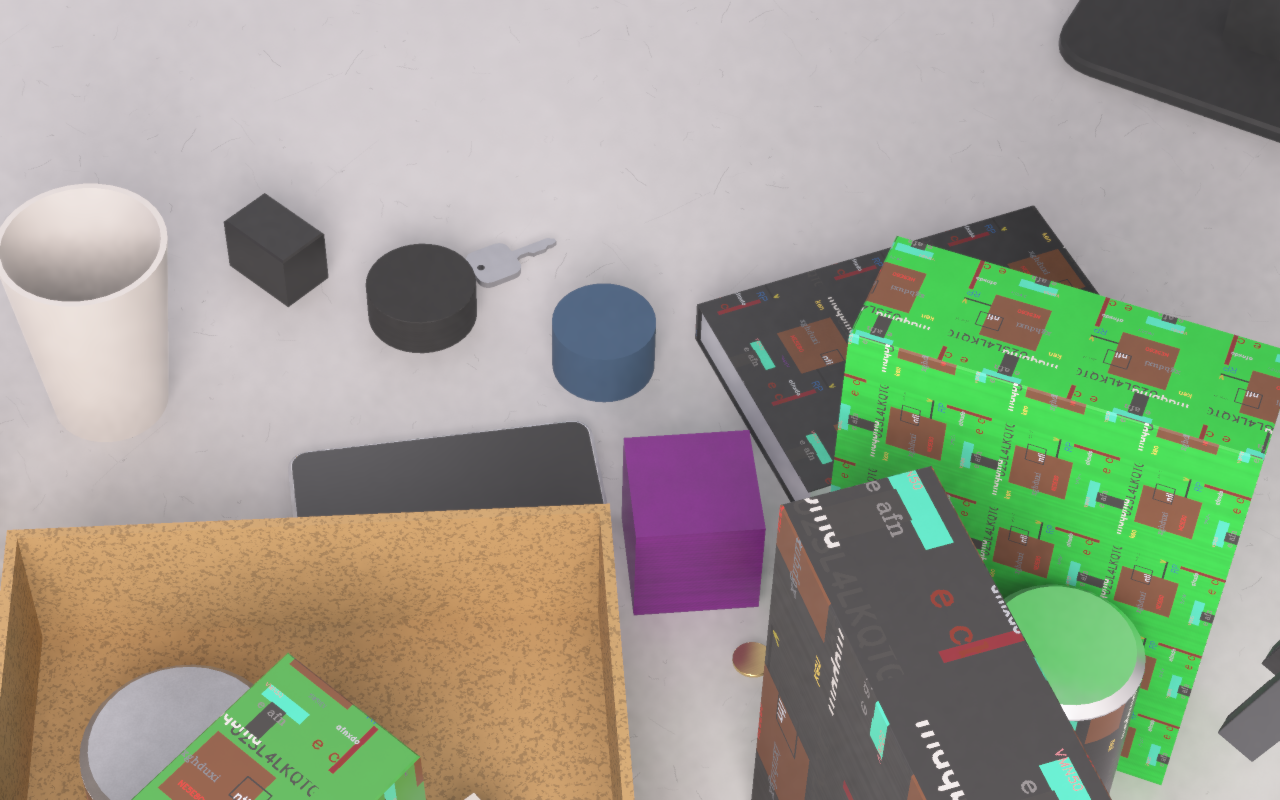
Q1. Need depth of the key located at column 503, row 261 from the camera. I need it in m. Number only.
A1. 1.33

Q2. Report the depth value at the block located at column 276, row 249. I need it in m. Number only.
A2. 1.29

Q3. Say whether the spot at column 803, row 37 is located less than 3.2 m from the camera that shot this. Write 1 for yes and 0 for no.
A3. 1

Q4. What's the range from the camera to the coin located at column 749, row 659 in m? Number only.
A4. 1.17

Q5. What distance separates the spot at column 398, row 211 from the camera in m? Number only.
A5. 1.36

